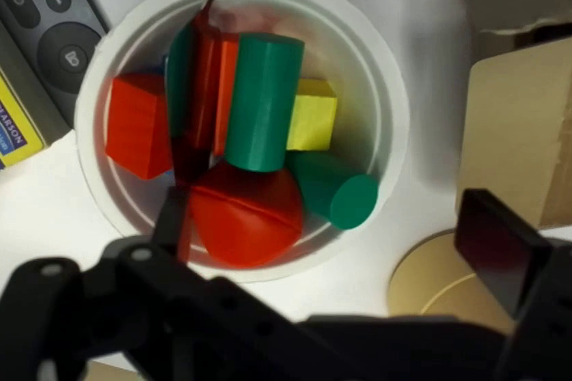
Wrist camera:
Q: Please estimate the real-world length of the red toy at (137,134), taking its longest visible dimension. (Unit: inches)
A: Probably 1.9 in.
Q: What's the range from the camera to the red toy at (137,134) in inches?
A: Roughly 8.8 in from the viewpoint.
